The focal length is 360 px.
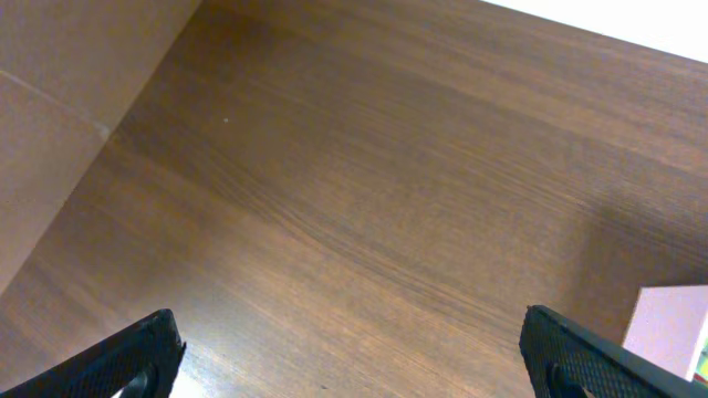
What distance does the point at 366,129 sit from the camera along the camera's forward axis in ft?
1.64

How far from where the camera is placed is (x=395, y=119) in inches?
19.51

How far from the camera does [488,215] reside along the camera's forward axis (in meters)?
0.44

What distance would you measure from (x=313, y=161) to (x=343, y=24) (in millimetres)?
230

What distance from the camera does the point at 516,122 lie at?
1.530ft

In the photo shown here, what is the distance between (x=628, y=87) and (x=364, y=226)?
381 millimetres

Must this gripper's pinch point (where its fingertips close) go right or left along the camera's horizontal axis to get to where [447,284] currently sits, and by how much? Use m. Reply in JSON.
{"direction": "right", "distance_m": 0.109}

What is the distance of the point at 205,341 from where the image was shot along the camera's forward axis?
17.87 inches

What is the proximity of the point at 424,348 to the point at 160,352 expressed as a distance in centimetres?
37.1

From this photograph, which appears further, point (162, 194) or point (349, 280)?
point (162, 194)

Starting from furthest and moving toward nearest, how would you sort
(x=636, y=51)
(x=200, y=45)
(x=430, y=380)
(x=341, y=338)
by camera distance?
1. (x=200, y=45)
2. (x=636, y=51)
3. (x=341, y=338)
4. (x=430, y=380)

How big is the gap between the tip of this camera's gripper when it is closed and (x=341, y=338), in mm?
357

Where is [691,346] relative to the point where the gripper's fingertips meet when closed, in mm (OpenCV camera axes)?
(271, 84, 191)

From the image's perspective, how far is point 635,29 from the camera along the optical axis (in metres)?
0.46

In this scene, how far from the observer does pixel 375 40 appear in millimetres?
538

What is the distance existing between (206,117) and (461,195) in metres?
0.40

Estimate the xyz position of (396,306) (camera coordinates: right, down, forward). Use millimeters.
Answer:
(48, 127, 427)

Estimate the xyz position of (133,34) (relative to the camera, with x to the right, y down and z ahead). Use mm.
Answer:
(-337, -251, 539)

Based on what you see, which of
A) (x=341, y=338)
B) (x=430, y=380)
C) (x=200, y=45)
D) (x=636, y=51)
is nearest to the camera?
(x=430, y=380)

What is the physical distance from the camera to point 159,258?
0.50 meters

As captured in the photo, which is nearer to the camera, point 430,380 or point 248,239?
point 430,380

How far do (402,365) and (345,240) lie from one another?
0.526 feet

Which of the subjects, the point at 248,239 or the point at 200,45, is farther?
the point at 200,45

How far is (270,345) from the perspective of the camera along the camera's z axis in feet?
1.44

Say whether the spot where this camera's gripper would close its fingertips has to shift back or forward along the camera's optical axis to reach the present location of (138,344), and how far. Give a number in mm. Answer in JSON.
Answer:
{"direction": "back", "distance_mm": 18}

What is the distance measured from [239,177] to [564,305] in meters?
0.44

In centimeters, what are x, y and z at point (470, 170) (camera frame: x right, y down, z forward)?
(14.6, -3.8, 45.8)
